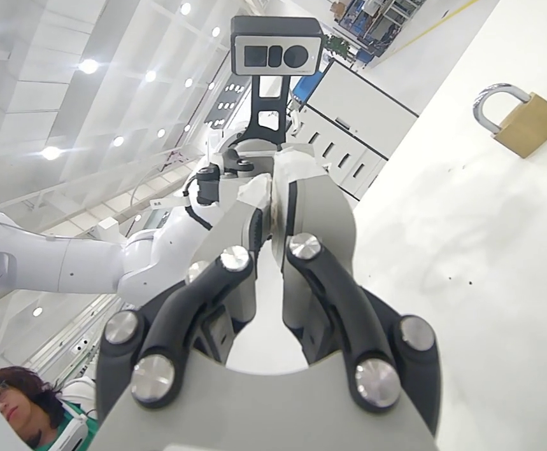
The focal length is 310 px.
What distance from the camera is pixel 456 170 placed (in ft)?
1.10

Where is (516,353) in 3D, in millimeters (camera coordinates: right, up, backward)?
(136, -71, -184)

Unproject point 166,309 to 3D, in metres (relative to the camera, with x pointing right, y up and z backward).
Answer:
(-0.025, -0.020, -0.075)

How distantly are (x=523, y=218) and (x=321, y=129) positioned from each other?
6.147ft

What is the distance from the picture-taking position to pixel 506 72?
335mm

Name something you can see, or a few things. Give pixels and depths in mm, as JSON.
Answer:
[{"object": "brass lock", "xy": [529, 125], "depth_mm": 235}]

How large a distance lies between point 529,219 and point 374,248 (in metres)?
0.21

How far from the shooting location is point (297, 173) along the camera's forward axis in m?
0.10

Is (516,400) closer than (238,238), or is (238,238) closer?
(238,238)

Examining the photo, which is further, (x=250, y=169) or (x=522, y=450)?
(x=250, y=169)

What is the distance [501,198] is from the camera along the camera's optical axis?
254mm

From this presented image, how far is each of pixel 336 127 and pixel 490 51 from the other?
161.8 cm

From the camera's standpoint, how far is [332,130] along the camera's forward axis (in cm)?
196.5

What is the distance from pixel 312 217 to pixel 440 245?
0.25 m

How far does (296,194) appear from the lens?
99 mm

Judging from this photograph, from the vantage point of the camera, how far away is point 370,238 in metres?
0.44

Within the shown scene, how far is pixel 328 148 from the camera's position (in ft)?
6.57

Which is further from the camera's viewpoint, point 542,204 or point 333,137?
point 333,137
